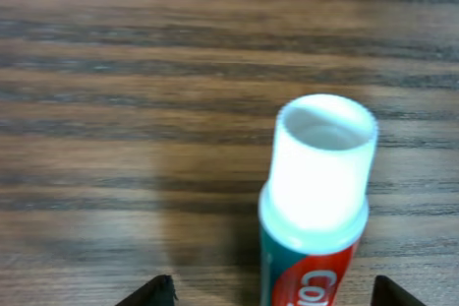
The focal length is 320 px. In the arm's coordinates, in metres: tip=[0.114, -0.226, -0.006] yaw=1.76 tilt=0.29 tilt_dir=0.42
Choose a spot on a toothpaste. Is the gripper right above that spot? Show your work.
Toothpaste: pixel (312, 198)
Spot straight below the gripper: (272, 290)
Offset right in the image ≈ 0.006 m
Offset up in the image ≈ 0.049 m
Image right, in the arm's axes = (cos(yaw), sin(yaw)) = (cos(1.76), sin(1.76)) = (-0.188, 0.982)
Image up, in the arm's axes = (-sin(yaw), cos(yaw)) = (-0.982, -0.188)
Move = offset right · image right + offset up · image up = 0.006 · (-0.188, 0.982) + 0.049 · (-0.982, -0.188) = (-0.049, -0.003) m
Target = tip + move = (0.114, -0.226) + (-0.049, -0.003) = (0.065, -0.229) m
Length of the move = √((-0.049)² + (-0.003)²) = 0.049 m
Lined up (within 0.02 m)? 0.049 ≥ 0.02, so no
